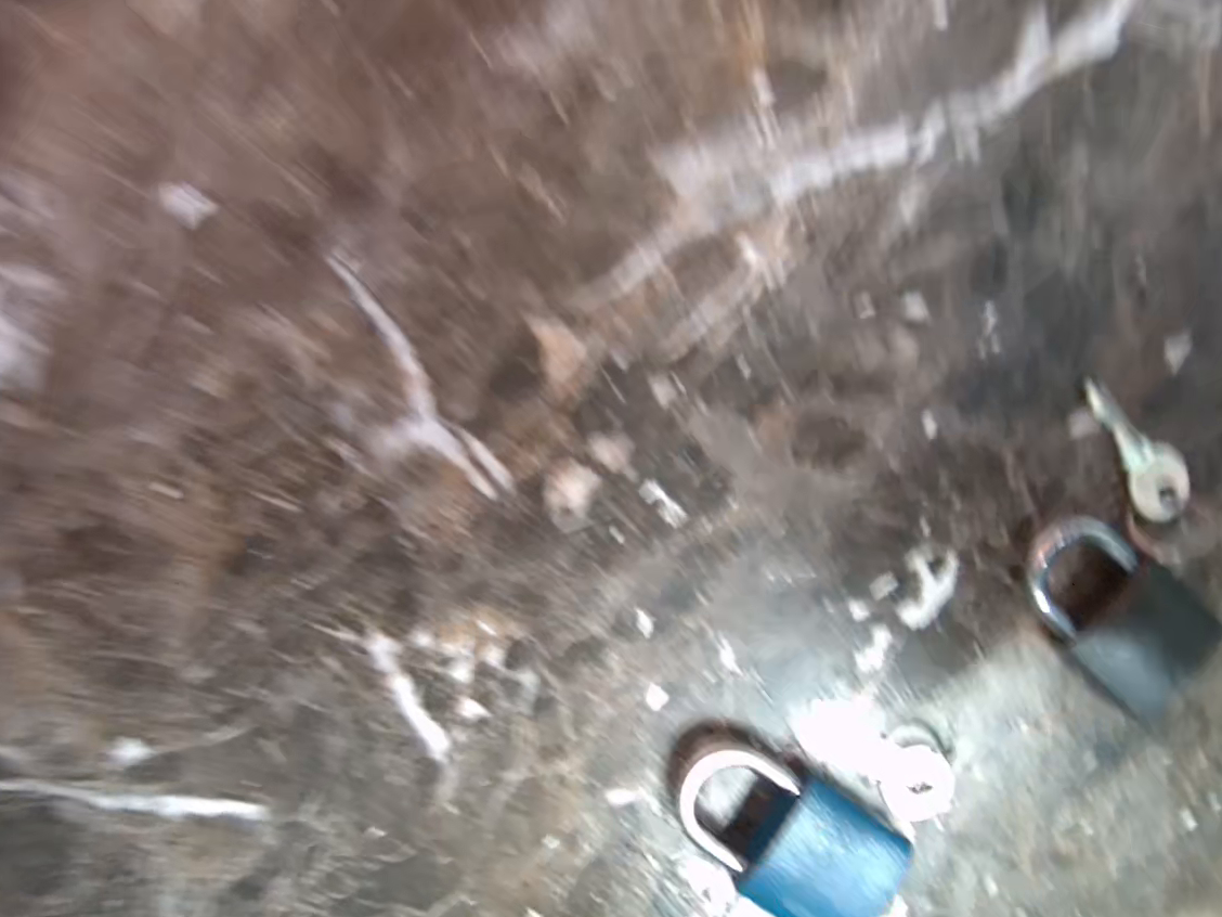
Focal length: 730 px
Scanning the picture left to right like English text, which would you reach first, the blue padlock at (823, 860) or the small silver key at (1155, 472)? the blue padlock
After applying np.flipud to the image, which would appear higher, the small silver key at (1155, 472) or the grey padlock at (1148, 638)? the grey padlock
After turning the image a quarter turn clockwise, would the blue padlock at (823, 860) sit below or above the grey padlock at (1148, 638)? above
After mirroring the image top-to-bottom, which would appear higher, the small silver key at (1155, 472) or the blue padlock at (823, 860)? the blue padlock
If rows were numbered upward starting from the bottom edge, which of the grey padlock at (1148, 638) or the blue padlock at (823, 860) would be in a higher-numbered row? the grey padlock
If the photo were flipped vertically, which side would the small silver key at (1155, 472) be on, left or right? right
